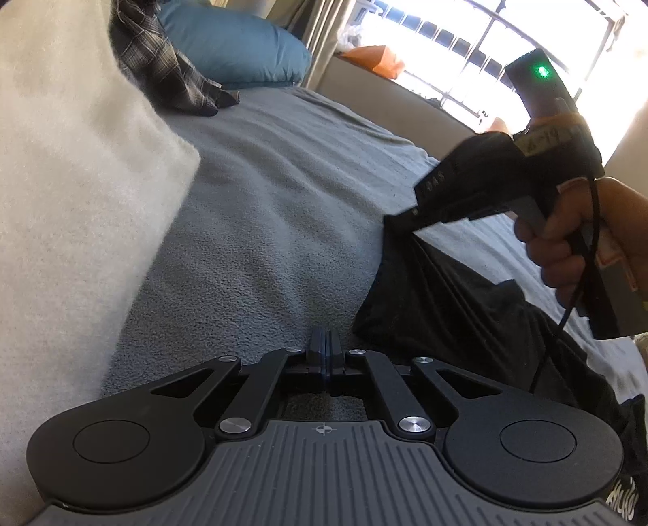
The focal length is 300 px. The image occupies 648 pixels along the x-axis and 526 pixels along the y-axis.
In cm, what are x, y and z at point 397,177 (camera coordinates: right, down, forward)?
(10.1, -12.4, 41.2)

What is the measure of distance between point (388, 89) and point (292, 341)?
4.562ft

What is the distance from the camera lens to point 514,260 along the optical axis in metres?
0.390

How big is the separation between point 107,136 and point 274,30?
0.607m

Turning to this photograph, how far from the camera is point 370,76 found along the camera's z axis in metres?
1.202

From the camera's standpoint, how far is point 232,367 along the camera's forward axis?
87mm

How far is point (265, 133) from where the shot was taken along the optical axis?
1.016 ft

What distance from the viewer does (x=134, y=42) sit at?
0.150m

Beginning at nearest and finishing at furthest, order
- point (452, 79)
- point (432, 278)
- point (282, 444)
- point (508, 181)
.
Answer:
point (282, 444)
point (508, 181)
point (432, 278)
point (452, 79)

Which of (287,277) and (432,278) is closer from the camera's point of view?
(287,277)

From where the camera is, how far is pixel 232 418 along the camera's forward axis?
0.062 m

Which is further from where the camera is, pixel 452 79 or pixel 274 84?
pixel 452 79

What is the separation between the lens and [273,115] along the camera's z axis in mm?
388

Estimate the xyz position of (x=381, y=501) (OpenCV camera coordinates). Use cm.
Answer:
(0.9, 4.1, 3.9)

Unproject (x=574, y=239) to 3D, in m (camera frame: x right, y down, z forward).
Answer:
(0.151, -0.015, 0.137)

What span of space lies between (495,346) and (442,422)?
0.470 feet

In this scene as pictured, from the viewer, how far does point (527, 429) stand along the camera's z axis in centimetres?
5.1

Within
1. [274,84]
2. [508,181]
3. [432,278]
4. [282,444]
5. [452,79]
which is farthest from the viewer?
[452,79]

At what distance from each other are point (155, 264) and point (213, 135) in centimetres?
17.9

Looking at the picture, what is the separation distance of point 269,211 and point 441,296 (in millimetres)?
136

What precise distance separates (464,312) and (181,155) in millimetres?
224

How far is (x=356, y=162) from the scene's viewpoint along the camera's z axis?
38.0 cm

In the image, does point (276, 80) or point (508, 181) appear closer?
point (508, 181)
